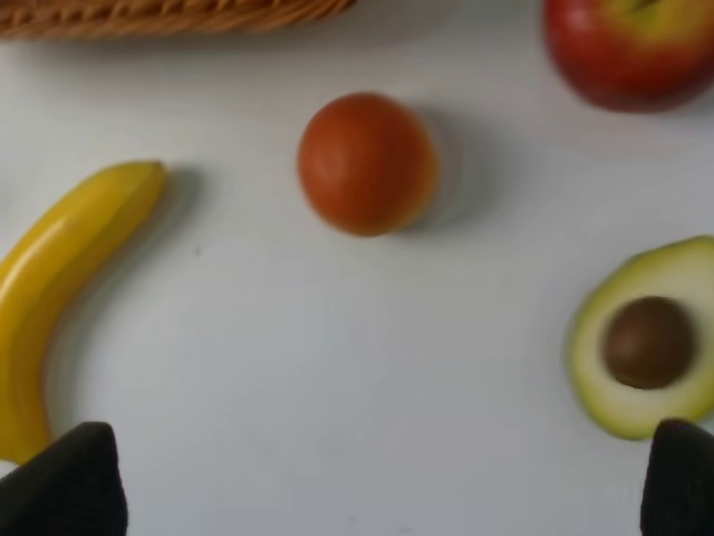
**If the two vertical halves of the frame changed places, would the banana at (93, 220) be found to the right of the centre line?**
yes

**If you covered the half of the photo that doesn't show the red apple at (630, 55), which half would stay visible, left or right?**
right

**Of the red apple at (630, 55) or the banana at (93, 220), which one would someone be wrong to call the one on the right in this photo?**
the banana

